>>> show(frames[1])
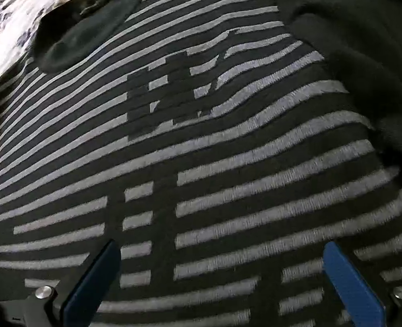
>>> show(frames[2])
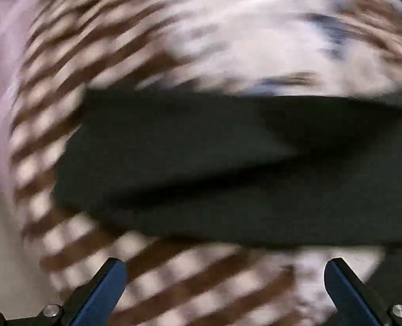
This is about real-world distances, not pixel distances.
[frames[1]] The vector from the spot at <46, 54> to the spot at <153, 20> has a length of 15.6 cm.
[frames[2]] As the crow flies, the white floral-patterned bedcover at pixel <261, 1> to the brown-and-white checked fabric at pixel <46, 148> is 26.9 cm.
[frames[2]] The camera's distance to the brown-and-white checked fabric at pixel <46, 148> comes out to 21.3 cm.
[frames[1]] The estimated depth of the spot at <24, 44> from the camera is 28.0 cm.
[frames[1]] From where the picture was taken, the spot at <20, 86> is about 25.6 cm away.
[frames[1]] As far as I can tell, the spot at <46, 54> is 24.6 cm from the camera.
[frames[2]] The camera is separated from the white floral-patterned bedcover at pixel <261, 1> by 21.0 cm.
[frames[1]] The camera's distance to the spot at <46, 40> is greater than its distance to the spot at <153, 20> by 4.2 cm.
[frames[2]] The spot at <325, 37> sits 20.4 cm from the camera.
